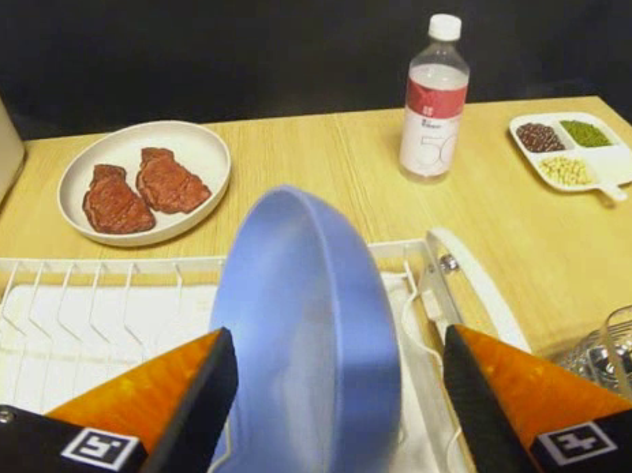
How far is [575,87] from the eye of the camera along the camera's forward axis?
0.633 m

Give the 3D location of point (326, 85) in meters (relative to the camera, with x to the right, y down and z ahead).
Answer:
(0.015, -0.247, 0.605)

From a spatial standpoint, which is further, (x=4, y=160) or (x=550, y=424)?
(x=4, y=160)

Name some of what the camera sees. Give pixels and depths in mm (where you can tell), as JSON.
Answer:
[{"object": "white wire dish rack", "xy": [23, 327]}, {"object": "wooden table", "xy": [542, 247], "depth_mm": 391}]

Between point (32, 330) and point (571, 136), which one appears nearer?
point (32, 330)

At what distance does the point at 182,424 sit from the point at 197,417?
11mm

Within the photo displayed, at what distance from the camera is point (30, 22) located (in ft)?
1.561

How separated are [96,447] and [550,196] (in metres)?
0.483

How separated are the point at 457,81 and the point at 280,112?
0.330 metres

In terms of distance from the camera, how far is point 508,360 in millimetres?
119

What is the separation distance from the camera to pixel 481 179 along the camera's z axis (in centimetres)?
46.5

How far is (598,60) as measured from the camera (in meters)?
0.588

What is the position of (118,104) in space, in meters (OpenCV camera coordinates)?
(-0.304, -0.217, 0.604)

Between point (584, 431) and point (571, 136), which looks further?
point (571, 136)

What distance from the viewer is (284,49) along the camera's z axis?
1.821 ft

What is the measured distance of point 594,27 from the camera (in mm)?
539

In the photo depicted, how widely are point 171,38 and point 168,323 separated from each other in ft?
1.428

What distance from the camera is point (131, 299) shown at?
0.351m
